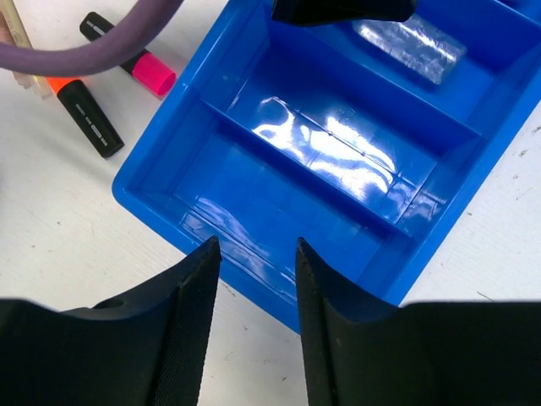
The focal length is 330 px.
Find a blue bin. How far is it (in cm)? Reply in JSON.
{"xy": [292, 133], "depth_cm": 29.2}
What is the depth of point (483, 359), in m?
0.030
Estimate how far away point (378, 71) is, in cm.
28.4
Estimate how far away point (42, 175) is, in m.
0.321
